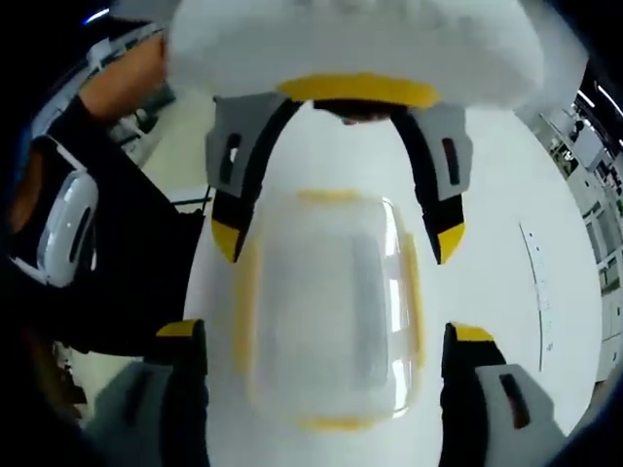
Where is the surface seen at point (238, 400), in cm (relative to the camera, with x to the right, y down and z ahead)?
(-9.8, 19.3, 16.9)

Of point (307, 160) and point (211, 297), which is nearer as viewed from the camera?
point (211, 297)

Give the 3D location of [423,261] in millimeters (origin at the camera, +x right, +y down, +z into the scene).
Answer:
(134, 33, 245)

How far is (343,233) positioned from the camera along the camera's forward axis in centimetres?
26.7

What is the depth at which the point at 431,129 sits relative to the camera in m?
0.07

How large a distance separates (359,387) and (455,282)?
0.588ft

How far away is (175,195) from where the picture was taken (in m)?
0.57

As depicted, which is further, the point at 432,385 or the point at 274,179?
the point at 274,179

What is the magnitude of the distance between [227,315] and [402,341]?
0.21 meters

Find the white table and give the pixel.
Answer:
(506, 244)

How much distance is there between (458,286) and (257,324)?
0.857 feet

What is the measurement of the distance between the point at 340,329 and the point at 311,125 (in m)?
0.38

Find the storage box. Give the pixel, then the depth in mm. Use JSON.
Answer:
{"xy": [326, 311], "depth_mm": 222}

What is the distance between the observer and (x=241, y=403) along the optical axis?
16.7 centimetres

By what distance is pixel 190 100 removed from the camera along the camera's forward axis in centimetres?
209.2

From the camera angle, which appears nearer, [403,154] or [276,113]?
[276,113]

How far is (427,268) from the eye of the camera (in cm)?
24.0

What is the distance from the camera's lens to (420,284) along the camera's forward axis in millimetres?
231

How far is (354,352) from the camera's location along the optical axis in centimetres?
19.8
